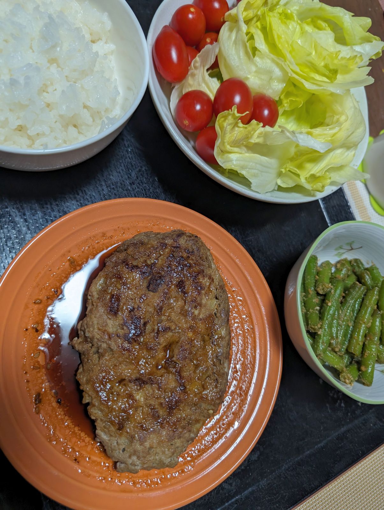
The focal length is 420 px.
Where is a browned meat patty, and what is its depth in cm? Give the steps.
Pixel: (154, 348)
Endpoints: (137, 470), (168, 232)
Span in pixels = sqrt((168 - 137)**2 + (470 - 232)**2) = 240 px
Physical span ~ 12.4 cm
Distance from the camera = focal length * physical span / span in pixels = 420 * 12.4 / 240 = 21.7 cm
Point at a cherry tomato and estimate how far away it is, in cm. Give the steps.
Pixel: (170, 55)
Endpoints: (164, 26), (176, 81)
Span in pixels = sqrt((176 - 164)**2 + (81 - 26)**2) = 56 px
Physical span ~ 3.4 cm
Distance from the camera = focal length * physical span / span in pixels = 420 * 3.4 / 56 = 25.5 cm
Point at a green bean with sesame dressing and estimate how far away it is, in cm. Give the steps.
Pixel: (312, 295)
Endpoints: (311, 255), (313, 331)
Span in pixels = sqrt((313 - 311)**2 + (331 - 255)**2) = 76 px
Physical span ~ 4.9 cm
Distance from the camera = focal length * physical span / span in pixels = 420 * 4.9 / 76 = 27.1 cm
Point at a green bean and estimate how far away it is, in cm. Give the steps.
Pixel: (328, 318)
Endpoints: (317, 356), (339, 280)
Span in pixels = sqrt((339 - 317)**2 + (356 - 280)**2) = 79 px
Physical span ~ 4.9 cm
Distance from the camera = focal length * physical span / span in pixels = 420 * 4.9 / 79 = 26.1 cm
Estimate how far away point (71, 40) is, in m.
0.228
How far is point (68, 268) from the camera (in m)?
0.233
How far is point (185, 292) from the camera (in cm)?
22.5
